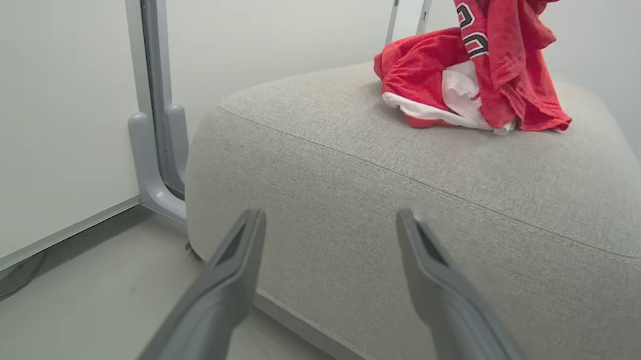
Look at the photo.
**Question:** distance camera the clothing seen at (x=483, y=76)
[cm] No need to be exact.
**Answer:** Somewhere near 35 cm.

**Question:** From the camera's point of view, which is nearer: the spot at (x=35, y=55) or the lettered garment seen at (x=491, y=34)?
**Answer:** The lettered garment seen at (x=491, y=34) is closer to the camera.

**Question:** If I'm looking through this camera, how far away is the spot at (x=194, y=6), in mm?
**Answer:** The depth is 671 mm.

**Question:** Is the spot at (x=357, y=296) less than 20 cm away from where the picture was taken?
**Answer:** no

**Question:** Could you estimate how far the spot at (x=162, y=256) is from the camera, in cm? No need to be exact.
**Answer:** Its depth is about 67 cm.

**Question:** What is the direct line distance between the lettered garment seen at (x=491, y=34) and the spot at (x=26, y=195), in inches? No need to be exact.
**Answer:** Around 26 in.

